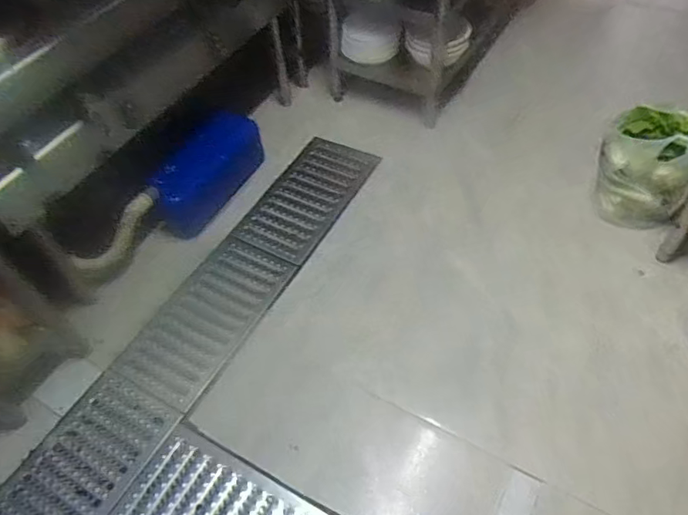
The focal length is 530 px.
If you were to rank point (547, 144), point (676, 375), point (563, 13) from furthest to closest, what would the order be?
point (563, 13)
point (547, 144)
point (676, 375)

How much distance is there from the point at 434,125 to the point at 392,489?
1.278m

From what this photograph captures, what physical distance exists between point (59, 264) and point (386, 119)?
1.244m

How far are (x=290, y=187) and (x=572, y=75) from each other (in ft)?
3.828

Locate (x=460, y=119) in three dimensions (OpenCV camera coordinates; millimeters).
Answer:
(431, -507, 1961)

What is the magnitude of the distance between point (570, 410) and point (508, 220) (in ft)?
1.949

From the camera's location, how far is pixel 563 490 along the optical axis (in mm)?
1232

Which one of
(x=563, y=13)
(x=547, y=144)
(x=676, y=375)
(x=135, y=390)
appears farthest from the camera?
(x=563, y=13)

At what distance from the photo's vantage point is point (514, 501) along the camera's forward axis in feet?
4.027

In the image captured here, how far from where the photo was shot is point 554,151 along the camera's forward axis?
1.728 metres

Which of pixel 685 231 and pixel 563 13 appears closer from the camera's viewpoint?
pixel 685 231

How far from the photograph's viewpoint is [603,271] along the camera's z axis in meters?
1.538

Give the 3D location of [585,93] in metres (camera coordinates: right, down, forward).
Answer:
(0.895, -0.609, 1.975)

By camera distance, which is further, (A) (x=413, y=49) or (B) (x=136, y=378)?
(A) (x=413, y=49)

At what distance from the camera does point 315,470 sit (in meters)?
1.298

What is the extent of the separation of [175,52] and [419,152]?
89.7cm

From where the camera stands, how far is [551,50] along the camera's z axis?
2.179 metres

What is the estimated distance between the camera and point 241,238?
175.5 cm

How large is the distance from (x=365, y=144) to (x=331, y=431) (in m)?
1.094

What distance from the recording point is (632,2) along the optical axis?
224.0 centimetres

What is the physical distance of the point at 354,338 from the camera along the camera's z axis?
4.942 feet

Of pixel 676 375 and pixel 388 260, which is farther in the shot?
pixel 388 260

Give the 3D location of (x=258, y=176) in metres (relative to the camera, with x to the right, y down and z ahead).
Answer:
(-0.308, -0.292, 1.906)
